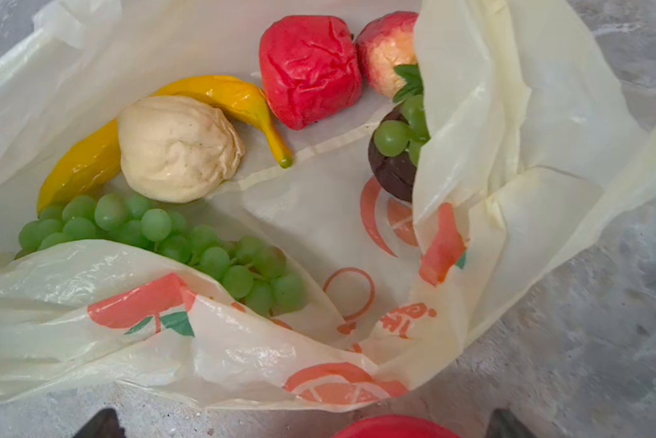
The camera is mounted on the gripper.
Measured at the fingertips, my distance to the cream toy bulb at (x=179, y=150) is 20.7 centimetres.
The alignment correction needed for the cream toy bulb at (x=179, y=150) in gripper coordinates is 8.2 centimetres to the left and 2.1 centimetres down.
